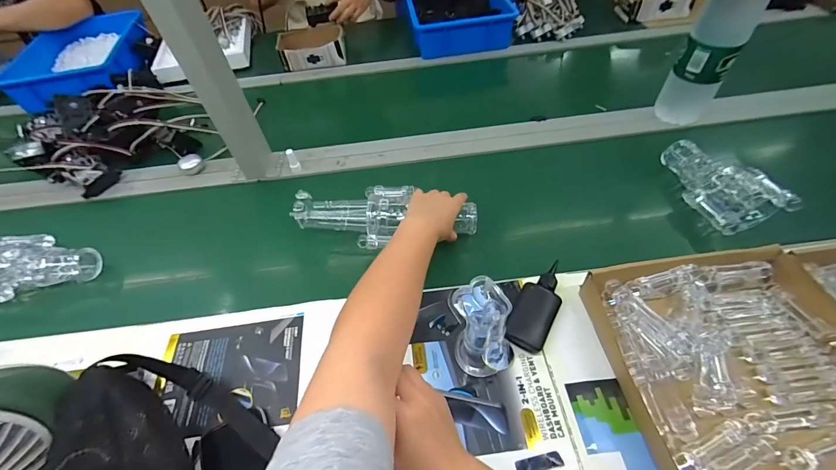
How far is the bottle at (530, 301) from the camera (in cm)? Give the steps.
Endpoints: (557, 260), (519, 348)
Actual size ~ 13.4 cm
Size in pixels = sqrt((557 - 519)**2 + (348 - 260)**2) = 96 px
Focal length ~ 360 px
Depth = focal length * actual size / size in pixels = 360 * 13.4 / 96 = 50.2 cm
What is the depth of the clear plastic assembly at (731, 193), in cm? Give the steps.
Endpoints: (661, 154), (801, 205)
Actual size ~ 25.4 cm
Size in pixels = sqrt((801 - 661)**2 + (205 - 154)**2) = 149 px
Depth = focal length * actual size / size in pixels = 360 * 25.4 / 149 = 61.4 cm
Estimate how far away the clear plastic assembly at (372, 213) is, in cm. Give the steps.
Endpoints: (291, 217), (477, 217)
Actual size ~ 31.0 cm
Size in pixels = 477 - 291 = 186 px
Depth = focal length * actual size / size in pixels = 360 * 31.0 / 186 = 60.0 cm
